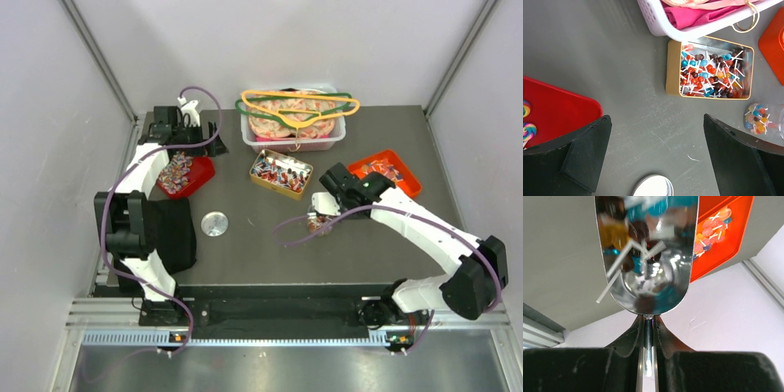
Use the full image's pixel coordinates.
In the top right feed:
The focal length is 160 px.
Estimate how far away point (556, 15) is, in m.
0.242
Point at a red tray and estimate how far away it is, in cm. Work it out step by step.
Location: (559, 110)
Endpoints: (525, 111), (602, 111)
Size in pixels = 602 - 525 = 77 px
Real size ~ 10.6 cm
Depth = focal length * real size / size in pixels = 160 * 10.6 / 77 = 22.0 cm
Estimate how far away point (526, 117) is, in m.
0.225
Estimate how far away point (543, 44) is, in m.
0.236
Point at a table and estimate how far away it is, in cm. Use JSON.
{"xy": [604, 61], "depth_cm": 27.3}
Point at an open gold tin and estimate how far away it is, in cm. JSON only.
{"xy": [669, 69], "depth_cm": 31.4}
